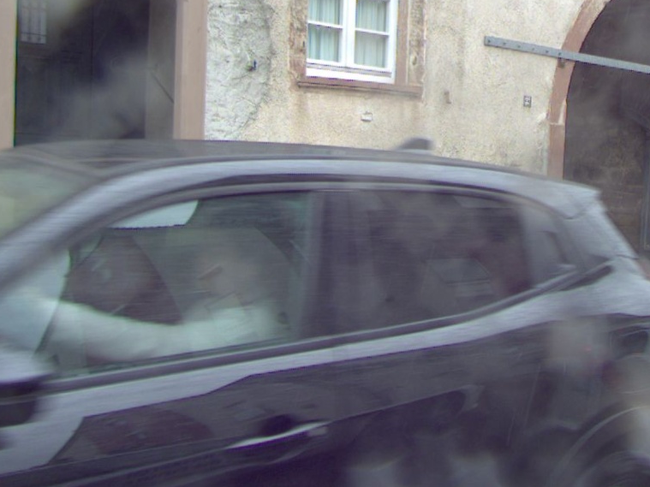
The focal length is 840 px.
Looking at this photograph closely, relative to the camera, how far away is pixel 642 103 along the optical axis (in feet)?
38.4

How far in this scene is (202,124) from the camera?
20.5ft

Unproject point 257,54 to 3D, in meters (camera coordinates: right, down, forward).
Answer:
(-0.51, -1.39, 6.44)

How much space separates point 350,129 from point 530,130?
2.16 metres

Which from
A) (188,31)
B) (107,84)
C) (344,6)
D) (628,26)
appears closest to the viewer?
(188,31)

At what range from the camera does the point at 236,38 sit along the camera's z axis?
6333mm

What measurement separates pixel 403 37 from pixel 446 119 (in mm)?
817

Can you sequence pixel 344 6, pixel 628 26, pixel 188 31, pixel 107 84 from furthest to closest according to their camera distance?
pixel 628 26, pixel 107 84, pixel 344 6, pixel 188 31

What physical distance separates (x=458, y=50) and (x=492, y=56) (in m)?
0.47

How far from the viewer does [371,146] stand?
7.09 m

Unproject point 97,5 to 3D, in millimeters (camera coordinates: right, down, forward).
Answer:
(-2010, -2041, 7564)

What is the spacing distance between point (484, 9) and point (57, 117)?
155 inches

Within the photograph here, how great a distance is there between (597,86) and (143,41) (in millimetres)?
7552

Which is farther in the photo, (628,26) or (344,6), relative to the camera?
(628,26)

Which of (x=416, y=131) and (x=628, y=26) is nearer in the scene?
(x=416, y=131)

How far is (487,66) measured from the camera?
25.4 feet

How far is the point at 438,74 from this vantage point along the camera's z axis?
7.40 metres

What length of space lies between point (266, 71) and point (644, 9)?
7585mm

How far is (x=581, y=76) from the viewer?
12.8m

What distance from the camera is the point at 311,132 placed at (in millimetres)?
6731

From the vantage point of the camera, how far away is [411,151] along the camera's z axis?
7.34 metres

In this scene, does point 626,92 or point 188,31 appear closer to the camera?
point 188,31

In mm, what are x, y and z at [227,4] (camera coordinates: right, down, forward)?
(-716, -1707, 6249)
